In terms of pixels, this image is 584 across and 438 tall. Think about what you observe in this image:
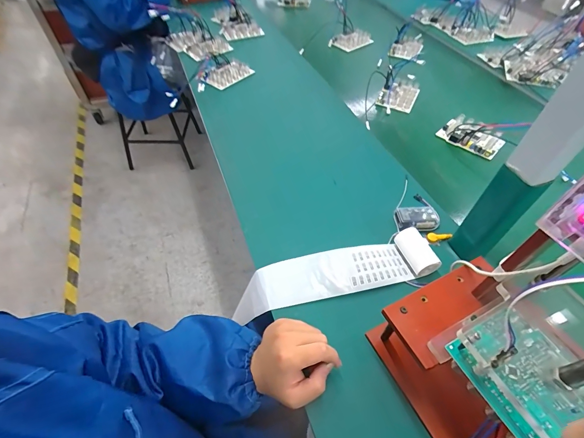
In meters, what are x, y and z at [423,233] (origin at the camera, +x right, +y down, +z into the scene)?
(0.220, 0.024, 0.521)

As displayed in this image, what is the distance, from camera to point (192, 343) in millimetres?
392

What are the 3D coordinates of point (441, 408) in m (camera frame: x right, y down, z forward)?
(0.168, 0.214, 0.350)

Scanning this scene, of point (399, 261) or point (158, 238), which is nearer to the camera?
point (399, 261)

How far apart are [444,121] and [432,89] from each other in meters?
0.146

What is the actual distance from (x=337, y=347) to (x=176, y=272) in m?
1.058

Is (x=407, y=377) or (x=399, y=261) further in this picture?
(x=399, y=261)

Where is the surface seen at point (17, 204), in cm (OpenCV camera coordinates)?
(-130.5, -7.0, 147.7)

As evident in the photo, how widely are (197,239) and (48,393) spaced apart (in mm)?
1229

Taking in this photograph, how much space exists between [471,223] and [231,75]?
699 millimetres

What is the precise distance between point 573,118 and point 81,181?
6.251 feet

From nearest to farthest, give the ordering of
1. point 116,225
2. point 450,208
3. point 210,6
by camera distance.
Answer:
point 450,208 < point 210,6 < point 116,225

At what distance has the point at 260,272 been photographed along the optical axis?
46.8 centimetres

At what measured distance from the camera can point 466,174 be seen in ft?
2.285

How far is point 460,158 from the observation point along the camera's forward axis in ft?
2.280

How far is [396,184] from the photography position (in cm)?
82.3

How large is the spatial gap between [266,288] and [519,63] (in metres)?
0.957

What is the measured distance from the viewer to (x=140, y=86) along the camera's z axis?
128.1cm

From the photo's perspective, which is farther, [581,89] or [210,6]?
[210,6]

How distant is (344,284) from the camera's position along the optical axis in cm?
44.6

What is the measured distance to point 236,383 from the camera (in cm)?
35.8

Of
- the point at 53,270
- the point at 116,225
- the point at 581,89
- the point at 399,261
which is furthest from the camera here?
the point at 116,225

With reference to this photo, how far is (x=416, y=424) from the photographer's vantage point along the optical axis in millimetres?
358
